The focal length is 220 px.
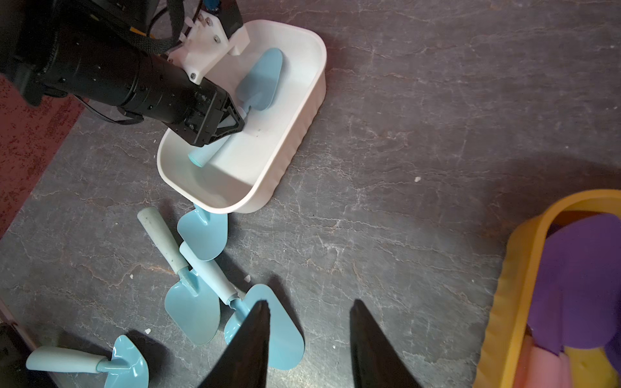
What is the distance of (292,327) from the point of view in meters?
0.246

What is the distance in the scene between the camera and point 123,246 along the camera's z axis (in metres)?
0.346

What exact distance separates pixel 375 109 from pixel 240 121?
0.631 feet

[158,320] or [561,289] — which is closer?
[561,289]

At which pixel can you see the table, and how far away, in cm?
(403, 134), 28.0 cm

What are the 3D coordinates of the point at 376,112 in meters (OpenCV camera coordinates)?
(0.095, -0.098, 0.297)

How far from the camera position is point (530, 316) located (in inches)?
7.07

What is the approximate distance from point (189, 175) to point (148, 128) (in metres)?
0.173

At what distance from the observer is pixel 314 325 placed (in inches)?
9.78

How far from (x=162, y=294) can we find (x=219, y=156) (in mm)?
203

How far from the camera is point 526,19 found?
278mm

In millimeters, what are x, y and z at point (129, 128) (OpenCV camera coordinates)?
(-338, -109, 415)

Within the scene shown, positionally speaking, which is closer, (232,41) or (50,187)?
(232,41)

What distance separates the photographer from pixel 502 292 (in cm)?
19.5

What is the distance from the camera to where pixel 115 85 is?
175 millimetres

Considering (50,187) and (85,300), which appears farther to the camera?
(50,187)

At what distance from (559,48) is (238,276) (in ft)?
1.550

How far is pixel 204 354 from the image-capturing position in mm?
271

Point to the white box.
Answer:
(303, 110)
